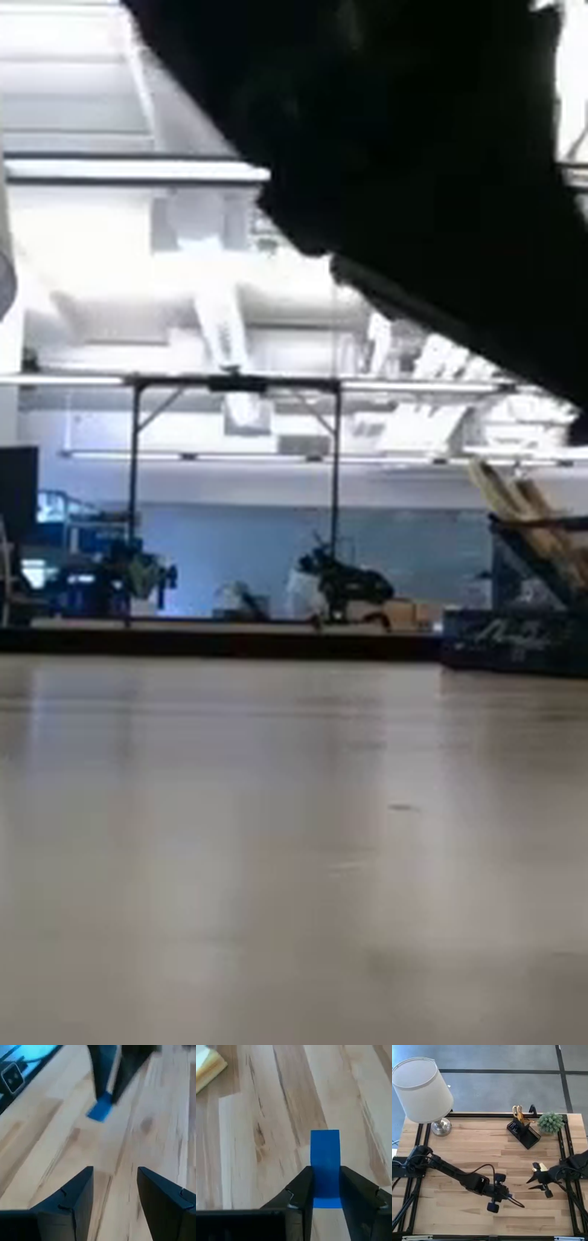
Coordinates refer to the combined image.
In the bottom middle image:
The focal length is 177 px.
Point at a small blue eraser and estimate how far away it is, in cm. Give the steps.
Location: (325, 1166)
Opposite edges: (324, 1130), (326, 1208)
Apparent span = sqrt((326 - 324)^2 + (1208 - 1130)^2) = 78 px
True span ≈ 4.7 cm
Distance from the camera = focal length * true span / apparent span = 177 * 4.7 / 78 = 10.7 cm
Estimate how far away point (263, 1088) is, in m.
0.239
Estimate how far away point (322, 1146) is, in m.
0.108
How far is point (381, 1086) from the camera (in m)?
0.213
